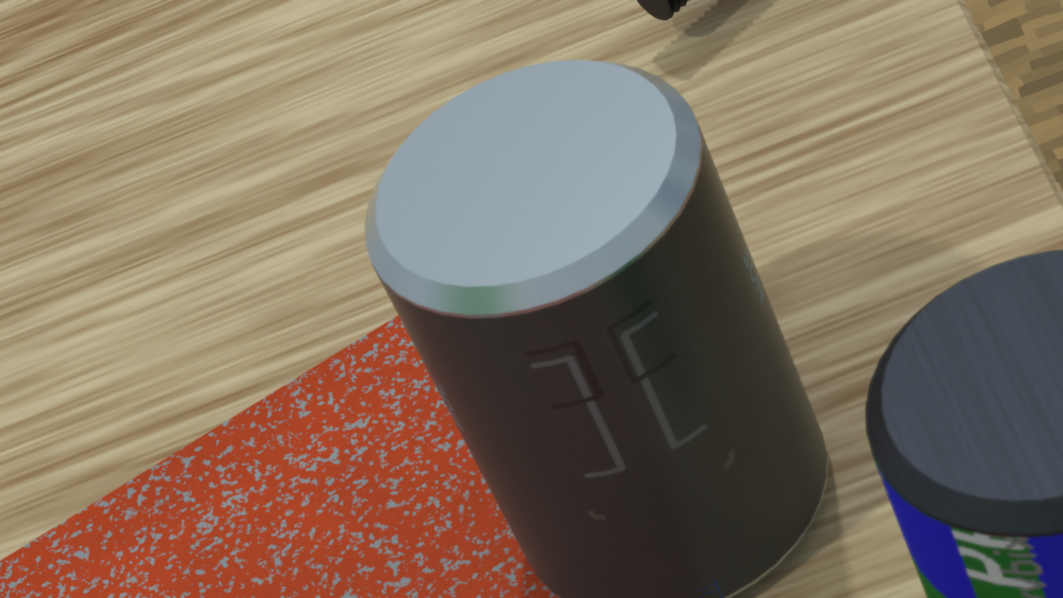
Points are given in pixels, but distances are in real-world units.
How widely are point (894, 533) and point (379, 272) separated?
0.443ft

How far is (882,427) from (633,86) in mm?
130

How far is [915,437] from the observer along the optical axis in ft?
1.715

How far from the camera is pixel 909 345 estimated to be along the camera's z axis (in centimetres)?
53.8

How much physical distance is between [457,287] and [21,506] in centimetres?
20.9

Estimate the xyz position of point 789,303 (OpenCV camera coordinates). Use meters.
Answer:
(0.063, 0.001, 0.731)

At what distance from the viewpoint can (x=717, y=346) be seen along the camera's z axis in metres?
0.629

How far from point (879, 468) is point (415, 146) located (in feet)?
0.512

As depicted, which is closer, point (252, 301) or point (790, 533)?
point (790, 533)

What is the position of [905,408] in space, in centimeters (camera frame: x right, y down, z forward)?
(6.6, 1.9, 52.8)

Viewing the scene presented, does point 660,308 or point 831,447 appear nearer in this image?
point 660,308

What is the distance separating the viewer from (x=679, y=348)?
0.620 metres

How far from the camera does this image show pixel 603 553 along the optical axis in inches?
25.83

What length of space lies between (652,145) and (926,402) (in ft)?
0.365

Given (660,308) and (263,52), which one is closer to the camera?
(660,308)

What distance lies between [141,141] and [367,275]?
0.352ft

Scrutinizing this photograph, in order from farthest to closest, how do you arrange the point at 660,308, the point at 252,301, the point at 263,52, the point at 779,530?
the point at 263,52, the point at 252,301, the point at 779,530, the point at 660,308

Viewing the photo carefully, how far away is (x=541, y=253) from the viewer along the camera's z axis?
605 mm

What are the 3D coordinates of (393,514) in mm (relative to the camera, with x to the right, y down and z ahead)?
(-33, 52, 726)

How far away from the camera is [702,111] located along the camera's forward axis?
0.791 m

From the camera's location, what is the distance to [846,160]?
29.91 inches

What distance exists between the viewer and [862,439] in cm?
69.3

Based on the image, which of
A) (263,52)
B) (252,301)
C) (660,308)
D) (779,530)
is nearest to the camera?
(660,308)
